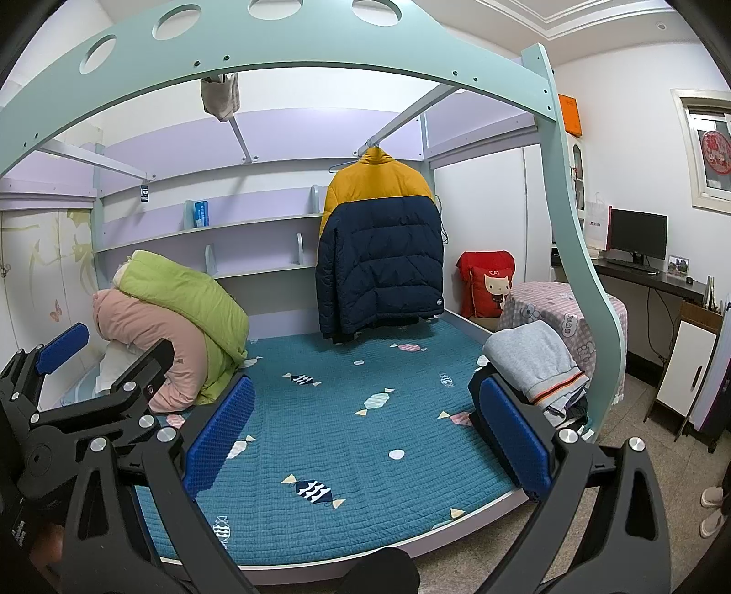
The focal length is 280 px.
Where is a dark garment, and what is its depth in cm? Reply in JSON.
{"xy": [382, 250], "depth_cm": 112.9}
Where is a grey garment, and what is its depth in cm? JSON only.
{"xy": [529, 355], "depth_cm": 57.2}
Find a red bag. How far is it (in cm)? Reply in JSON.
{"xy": [488, 261], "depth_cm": 158.5}
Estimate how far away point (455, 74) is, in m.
0.46
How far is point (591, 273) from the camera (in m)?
0.58
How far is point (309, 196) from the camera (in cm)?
127.2
